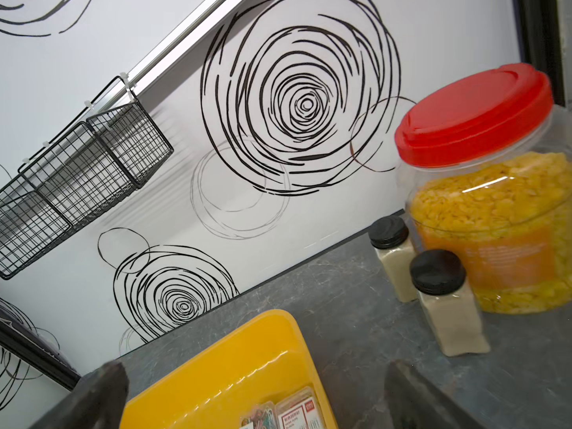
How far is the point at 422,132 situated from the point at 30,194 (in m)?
0.61

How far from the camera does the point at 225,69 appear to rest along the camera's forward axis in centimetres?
42.2

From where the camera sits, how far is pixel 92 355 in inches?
26.97

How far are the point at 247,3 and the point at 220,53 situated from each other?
7.2 centimetres

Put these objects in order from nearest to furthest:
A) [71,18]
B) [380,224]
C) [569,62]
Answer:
[380,224], [71,18], [569,62]

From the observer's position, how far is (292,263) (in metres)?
0.58

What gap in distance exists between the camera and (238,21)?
39.5cm

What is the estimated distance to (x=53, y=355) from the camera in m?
0.67

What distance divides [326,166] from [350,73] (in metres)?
0.14

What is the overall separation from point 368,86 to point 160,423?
23.60 inches

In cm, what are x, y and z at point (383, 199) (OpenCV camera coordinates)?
(18.1, -2.6, 53.1)

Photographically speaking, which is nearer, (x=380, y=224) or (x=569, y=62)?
(x=380, y=224)

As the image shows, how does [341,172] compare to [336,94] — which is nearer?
[336,94]

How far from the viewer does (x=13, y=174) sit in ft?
1.51

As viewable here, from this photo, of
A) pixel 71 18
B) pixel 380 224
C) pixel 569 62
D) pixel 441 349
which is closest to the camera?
pixel 441 349

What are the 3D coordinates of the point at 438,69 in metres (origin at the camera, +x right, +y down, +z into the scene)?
(0.233, -0.209, 0.448)

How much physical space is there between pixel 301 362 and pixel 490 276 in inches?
9.32

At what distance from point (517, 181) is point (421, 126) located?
0.08 metres

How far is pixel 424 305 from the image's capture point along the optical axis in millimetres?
264

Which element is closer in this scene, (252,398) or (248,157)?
(252,398)

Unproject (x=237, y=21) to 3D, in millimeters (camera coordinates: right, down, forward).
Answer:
(-74, -266, 395)

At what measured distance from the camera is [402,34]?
0.42 metres

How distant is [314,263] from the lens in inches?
20.53
